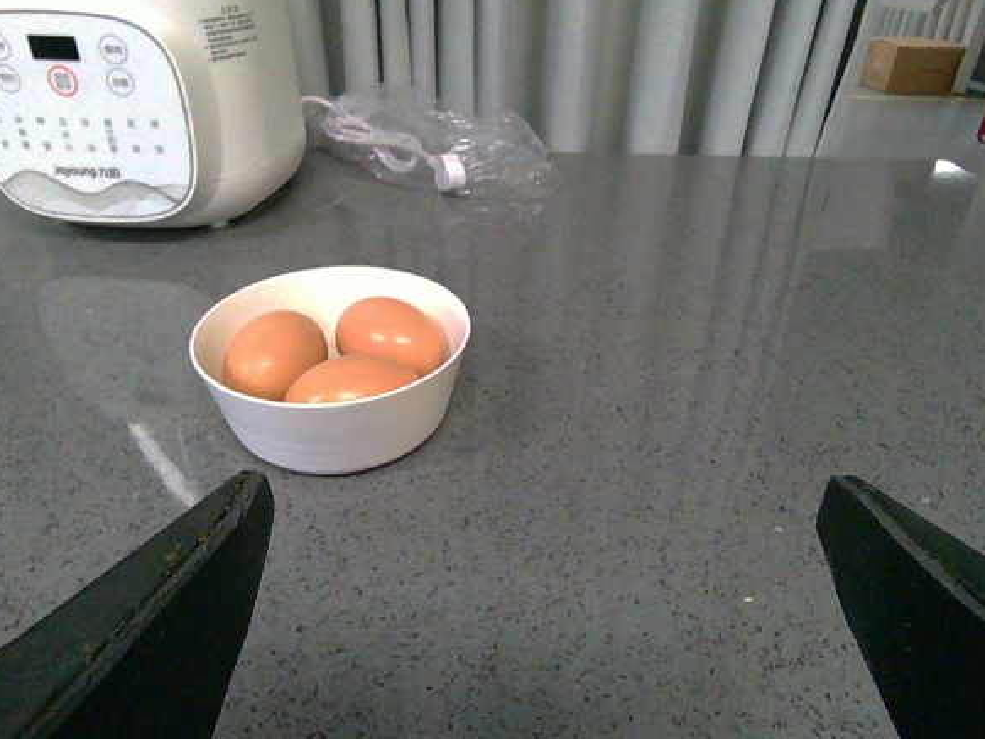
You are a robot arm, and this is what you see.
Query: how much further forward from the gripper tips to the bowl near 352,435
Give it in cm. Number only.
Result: 12.9
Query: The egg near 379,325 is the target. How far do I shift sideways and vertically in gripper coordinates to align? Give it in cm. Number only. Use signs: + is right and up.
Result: (-5.4, -7.8)
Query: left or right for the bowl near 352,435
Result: left
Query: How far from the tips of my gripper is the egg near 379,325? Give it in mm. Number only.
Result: 215
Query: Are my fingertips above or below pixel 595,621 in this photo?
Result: above
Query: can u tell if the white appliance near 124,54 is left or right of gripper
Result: left
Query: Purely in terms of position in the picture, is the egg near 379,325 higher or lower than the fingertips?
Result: higher
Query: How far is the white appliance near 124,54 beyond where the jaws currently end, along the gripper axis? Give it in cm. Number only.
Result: 36.3
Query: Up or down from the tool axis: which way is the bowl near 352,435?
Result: down
